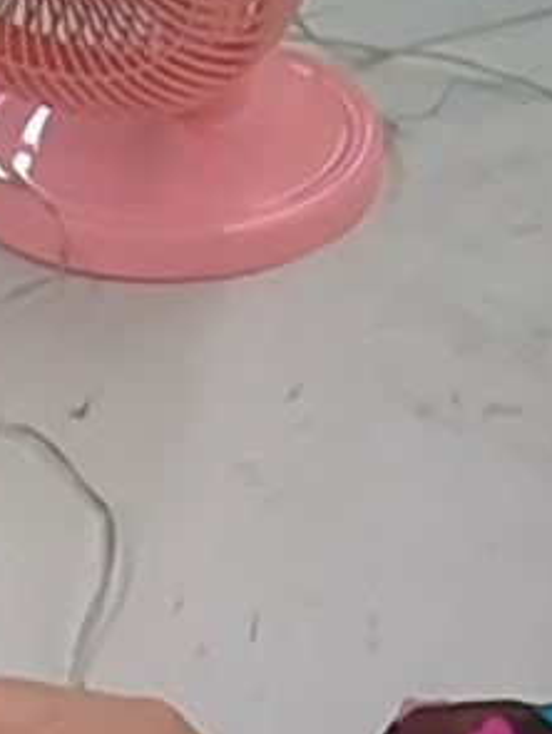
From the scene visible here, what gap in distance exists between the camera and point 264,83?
68.0 centimetres

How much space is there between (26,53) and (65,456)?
0.553 ft

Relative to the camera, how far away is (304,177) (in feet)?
2.048

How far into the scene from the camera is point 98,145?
0.618 m

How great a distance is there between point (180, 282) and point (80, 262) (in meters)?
0.043

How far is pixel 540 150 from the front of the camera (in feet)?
2.153

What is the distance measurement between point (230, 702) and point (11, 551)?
0.094 m

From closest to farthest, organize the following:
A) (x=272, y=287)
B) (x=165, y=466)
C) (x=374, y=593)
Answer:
1. (x=374, y=593)
2. (x=165, y=466)
3. (x=272, y=287)

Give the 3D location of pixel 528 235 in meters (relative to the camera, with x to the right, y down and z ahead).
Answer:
(0.107, -0.056, 0.605)

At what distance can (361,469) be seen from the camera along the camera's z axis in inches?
19.59

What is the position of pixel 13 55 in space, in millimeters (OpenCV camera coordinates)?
(-105, -125, 557)

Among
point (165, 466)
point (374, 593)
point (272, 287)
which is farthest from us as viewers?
point (272, 287)

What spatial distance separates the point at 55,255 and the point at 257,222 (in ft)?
0.287

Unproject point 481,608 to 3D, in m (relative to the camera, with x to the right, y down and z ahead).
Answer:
(0.063, 0.075, 0.451)

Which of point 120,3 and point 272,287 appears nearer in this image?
point 120,3

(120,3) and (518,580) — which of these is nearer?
(518,580)

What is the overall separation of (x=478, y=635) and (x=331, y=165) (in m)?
0.260

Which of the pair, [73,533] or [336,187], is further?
[336,187]

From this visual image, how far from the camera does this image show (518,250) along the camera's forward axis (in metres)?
0.597

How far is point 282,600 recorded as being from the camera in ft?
1.477

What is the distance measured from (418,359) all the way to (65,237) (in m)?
0.152

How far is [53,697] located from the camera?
22.8 cm

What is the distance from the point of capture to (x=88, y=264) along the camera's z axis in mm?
576
